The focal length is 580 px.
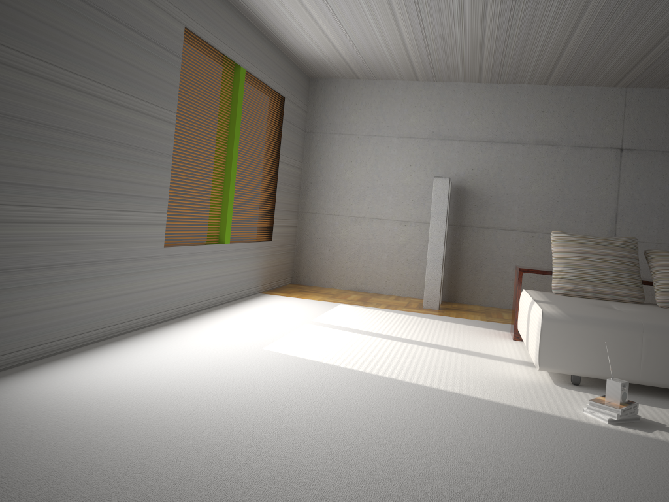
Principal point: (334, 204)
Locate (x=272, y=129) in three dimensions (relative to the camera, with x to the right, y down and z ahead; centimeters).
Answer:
(-81, -100, 760)

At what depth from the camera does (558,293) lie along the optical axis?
5.34m

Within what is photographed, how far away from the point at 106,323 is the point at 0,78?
1.93 metres

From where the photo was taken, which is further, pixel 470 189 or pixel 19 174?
pixel 470 189

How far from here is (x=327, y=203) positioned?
28.4 feet

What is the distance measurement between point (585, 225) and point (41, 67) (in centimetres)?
686

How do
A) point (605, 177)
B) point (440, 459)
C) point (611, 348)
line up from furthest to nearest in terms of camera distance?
point (605, 177), point (611, 348), point (440, 459)

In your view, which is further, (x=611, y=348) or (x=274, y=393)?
(x=611, y=348)

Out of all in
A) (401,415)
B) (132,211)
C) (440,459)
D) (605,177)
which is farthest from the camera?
(605,177)

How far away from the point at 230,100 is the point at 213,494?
4.75 metres

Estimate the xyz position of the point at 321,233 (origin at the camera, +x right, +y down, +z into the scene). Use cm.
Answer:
(-19, 42, 868)

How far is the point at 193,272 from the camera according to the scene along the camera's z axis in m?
5.56

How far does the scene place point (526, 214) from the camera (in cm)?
801

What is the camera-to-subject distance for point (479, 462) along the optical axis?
2.63 meters

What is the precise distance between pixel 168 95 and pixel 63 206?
4.99 feet

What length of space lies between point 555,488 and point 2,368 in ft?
9.85

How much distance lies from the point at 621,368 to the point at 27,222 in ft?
13.2

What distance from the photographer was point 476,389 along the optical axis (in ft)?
12.6

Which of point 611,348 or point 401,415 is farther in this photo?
point 611,348

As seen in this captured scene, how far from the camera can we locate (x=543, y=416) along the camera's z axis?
3396mm

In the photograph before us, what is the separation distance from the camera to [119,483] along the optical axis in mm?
2147

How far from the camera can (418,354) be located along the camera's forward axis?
4714mm

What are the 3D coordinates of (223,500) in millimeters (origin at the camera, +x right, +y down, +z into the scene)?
(-403, 1070, 2091)
